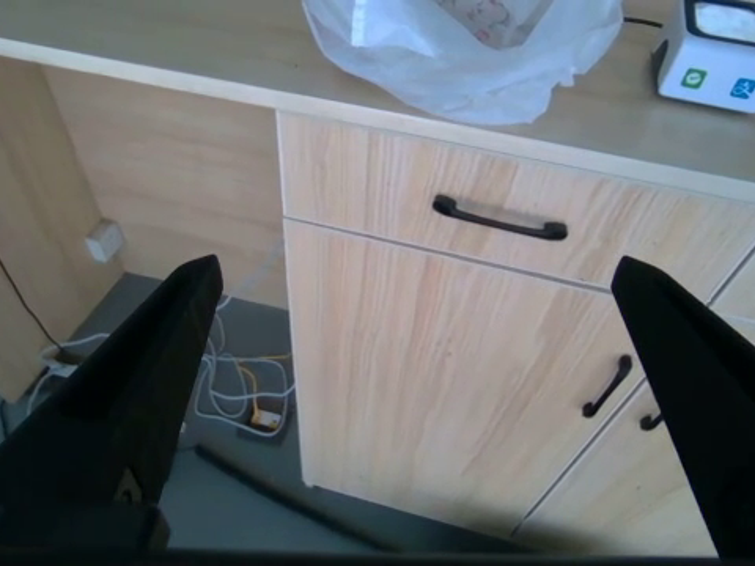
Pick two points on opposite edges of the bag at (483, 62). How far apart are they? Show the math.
Real size ~ 23.3 cm
Edge pixels: (332, 62), (595, 62)
Apparent size = 595 - 332 = 263 px
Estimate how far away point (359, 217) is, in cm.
55.1
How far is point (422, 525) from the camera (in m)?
1.126
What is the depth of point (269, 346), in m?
1.384
